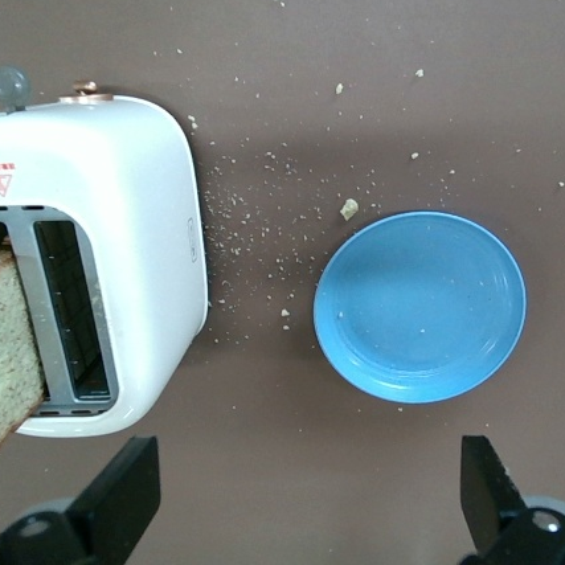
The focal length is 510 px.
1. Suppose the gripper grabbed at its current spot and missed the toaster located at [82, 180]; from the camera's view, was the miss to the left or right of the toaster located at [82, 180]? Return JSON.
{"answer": "right"}
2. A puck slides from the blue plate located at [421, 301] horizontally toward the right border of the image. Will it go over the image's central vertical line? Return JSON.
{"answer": "no"}
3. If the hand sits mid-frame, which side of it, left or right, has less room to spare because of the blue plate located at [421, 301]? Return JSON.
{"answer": "right"}
